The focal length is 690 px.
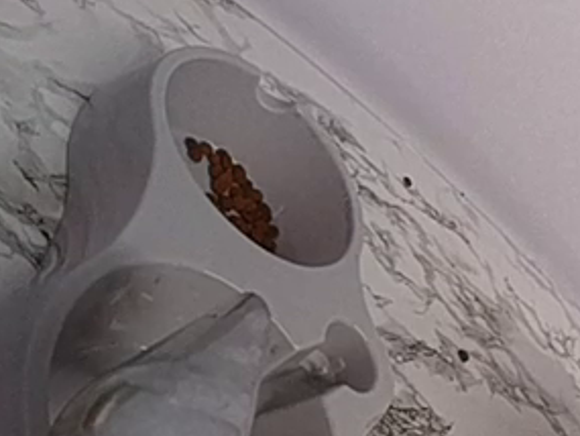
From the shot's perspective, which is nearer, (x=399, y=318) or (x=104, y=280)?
(x=104, y=280)

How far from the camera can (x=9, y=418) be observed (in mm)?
174

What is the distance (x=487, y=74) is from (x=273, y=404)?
0.442 metres

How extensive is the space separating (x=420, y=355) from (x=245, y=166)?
17.1 cm

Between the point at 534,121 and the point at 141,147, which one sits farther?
the point at 534,121

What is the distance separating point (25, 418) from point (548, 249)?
2.265 feet

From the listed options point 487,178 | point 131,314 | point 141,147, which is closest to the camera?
point 131,314

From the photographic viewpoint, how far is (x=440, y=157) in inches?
26.45

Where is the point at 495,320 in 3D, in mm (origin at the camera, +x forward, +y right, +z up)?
(567, 177, -84)

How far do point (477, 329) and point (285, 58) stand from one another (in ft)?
0.852

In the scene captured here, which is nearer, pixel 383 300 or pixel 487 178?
pixel 383 300

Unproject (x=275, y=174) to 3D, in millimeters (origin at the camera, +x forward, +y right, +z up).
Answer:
(392, -8, 25)

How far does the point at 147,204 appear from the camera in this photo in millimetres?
253

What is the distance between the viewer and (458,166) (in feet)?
2.233

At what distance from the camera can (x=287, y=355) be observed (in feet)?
0.886

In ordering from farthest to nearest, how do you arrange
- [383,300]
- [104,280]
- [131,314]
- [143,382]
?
[383,300] → [131,314] → [104,280] → [143,382]

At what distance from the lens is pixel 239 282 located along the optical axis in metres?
0.266

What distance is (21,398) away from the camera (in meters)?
0.175

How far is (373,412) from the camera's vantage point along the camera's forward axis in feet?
0.937

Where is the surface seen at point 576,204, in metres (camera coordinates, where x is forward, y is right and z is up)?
(0.718, 0.317, 0.020)

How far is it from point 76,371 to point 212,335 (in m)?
0.119

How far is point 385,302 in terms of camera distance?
1.461 ft

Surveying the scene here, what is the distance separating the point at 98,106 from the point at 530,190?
20.50 inches
